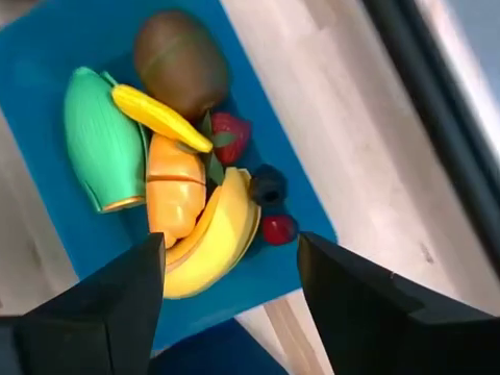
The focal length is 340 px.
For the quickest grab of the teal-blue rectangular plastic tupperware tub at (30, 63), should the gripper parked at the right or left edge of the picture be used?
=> left
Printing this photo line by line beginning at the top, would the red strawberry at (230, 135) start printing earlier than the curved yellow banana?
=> yes
